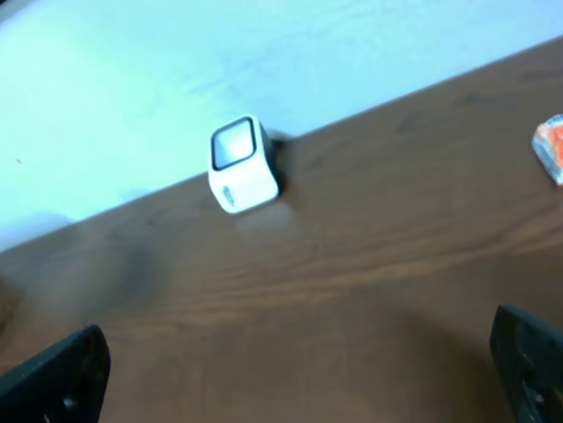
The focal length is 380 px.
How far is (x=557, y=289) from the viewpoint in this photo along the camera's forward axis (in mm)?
267

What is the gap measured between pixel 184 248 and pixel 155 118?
0.25 metres

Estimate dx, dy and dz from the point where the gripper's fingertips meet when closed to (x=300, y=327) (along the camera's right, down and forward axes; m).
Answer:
(0.016, 0.071, 0.254)

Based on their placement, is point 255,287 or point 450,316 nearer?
point 450,316

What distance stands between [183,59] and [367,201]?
1.186 feet

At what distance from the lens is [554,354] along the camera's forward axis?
0.228 feet

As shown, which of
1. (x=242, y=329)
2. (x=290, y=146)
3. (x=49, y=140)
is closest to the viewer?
(x=242, y=329)

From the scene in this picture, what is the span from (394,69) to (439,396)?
45.6 cm

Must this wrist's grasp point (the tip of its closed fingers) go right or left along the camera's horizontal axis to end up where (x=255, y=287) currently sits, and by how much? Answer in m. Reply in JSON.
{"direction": "left", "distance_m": 0.030}

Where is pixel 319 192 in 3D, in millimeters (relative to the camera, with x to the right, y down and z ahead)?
(50, -25, 496)

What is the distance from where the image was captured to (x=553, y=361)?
2.74 inches

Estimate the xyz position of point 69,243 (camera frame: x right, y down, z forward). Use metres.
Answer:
(-0.418, 0.064, 0.757)

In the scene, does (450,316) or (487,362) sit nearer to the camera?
(487,362)

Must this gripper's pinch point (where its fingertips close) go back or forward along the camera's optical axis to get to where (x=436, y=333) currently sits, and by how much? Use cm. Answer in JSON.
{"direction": "forward", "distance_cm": 19.0}

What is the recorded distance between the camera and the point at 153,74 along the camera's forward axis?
60.1 centimetres

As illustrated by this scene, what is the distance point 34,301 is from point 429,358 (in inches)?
24.98

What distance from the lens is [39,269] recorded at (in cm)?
72.6

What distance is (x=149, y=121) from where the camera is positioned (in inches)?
25.85

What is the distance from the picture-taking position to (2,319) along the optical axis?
64.3cm

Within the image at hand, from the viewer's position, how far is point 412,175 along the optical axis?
1.429ft

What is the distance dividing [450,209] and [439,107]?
208 millimetres

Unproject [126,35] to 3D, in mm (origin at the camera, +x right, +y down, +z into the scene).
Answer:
(-231, -261, 566)

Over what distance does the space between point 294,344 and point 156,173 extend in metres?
0.50

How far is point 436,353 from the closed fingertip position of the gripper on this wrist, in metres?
0.22

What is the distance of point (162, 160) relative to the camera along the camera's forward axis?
70.6cm

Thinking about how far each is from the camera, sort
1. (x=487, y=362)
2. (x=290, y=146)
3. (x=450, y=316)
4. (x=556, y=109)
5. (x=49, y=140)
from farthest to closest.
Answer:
(x=49, y=140), (x=290, y=146), (x=556, y=109), (x=450, y=316), (x=487, y=362)

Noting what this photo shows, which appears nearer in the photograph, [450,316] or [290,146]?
[450,316]
